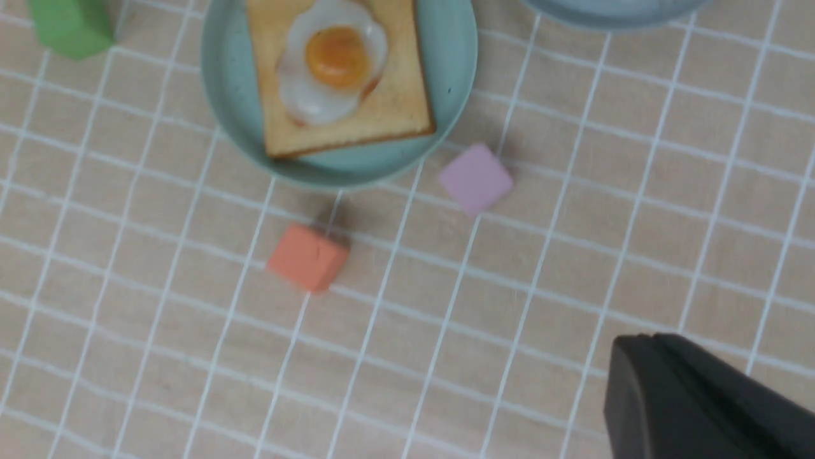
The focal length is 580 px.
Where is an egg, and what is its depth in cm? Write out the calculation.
Position in the image: (335, 55)
Endpoints: (286, 48), (379, 78)
Apparent size = √((379 − 286)² + (78 − 48)²) = 98 px
Real size ≈ 6.7 cm
Depth = focal length × real size ÷ apparent size = 580 × 6.7 ÷ 98 = 39.7 cm
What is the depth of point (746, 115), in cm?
37.8
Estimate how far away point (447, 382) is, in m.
0.390
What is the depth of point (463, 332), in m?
0.391
